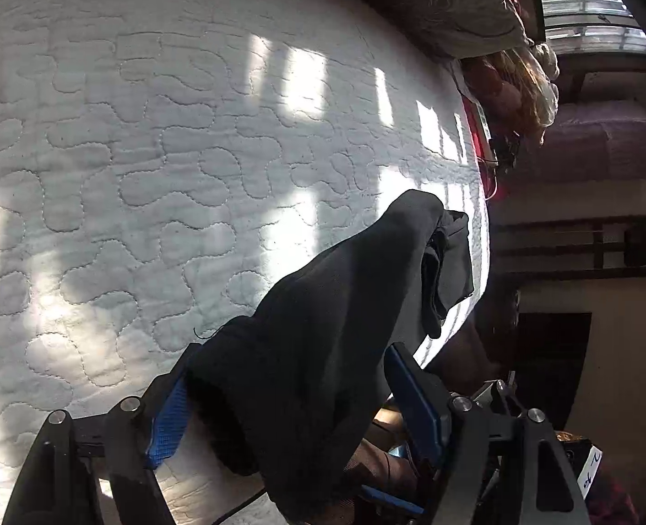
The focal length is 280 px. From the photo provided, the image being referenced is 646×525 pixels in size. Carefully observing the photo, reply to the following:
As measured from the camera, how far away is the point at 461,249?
351 millimetres

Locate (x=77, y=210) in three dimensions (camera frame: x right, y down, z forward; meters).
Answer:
(-0.103, -0.024, 0.084)

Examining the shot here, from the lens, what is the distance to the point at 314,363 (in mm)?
145

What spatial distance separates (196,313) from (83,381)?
0.217 ft

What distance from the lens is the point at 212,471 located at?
0.395ft

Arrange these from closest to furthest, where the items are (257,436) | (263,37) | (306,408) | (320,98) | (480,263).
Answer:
(257,436) → (306,408) → (263,37) → (320,98) → (480,263)

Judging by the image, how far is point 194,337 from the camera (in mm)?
124

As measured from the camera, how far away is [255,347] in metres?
0.131

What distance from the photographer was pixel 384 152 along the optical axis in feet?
0.859

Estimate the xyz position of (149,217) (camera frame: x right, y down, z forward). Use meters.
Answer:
(-0.078, -0.021, 0.111)

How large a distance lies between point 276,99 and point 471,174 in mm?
554

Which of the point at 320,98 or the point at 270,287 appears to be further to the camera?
the point at 320,98

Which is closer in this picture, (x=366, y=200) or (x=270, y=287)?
(x=270, y=287)

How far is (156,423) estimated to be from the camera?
0.062 meters

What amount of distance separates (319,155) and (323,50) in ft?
0.394

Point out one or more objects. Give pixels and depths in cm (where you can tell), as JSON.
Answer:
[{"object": "barred window", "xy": [585, 12]}, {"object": "mattress", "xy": [127, 177], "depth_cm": 10.2}]

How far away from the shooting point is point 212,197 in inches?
5.33

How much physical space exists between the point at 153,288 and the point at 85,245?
1.48 inches
